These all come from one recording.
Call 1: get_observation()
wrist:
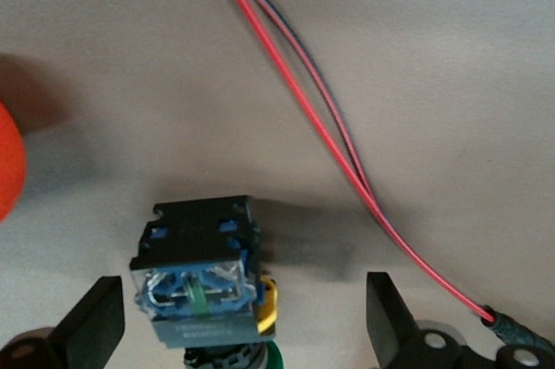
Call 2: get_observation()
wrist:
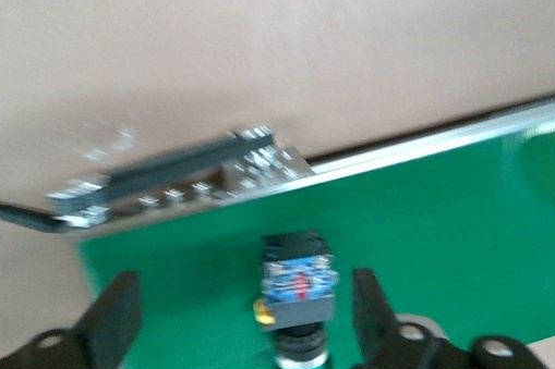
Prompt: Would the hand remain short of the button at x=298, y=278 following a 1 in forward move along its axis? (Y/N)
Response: Y

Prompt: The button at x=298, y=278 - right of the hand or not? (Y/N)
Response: Y

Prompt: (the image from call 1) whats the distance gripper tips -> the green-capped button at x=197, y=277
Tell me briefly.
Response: roughly 2 in

